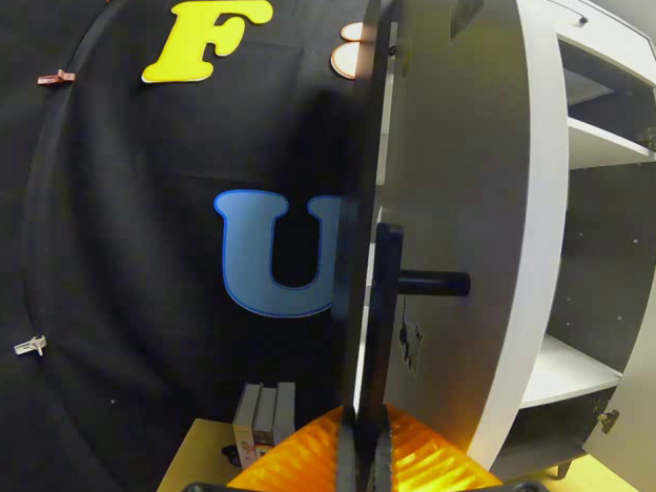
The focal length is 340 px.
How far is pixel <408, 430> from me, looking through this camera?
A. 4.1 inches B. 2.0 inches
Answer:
A
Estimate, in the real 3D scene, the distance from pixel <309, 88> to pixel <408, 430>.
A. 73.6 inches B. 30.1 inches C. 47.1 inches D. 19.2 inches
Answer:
B
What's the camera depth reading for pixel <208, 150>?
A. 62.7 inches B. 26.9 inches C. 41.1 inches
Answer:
B
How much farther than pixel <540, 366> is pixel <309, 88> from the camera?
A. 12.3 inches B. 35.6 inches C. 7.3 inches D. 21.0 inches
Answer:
C
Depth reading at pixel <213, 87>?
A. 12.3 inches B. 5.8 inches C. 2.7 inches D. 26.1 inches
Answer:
D
